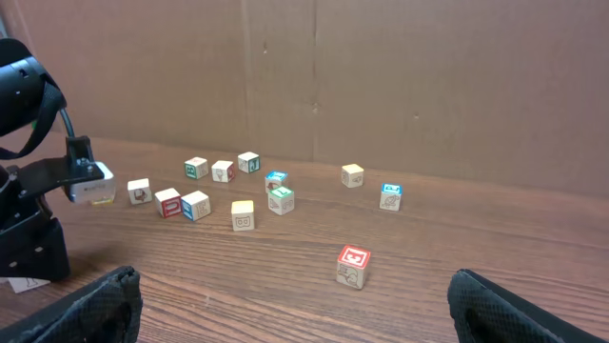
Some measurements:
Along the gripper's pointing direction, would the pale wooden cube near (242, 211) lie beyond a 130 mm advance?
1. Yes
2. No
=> 1
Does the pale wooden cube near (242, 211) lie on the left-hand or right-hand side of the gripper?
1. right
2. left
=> 2
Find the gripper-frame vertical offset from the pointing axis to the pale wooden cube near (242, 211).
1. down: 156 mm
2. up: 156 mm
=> 1
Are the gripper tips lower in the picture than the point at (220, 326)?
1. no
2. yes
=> 1
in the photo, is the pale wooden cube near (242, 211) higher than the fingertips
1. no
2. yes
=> 2
